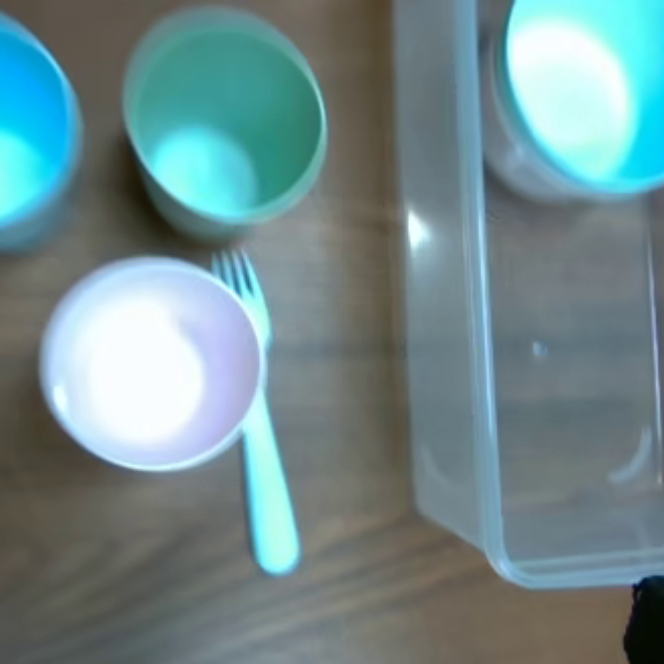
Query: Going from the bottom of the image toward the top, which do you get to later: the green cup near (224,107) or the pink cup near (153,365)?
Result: The green cup
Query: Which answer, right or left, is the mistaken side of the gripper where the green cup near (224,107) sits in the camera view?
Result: Right
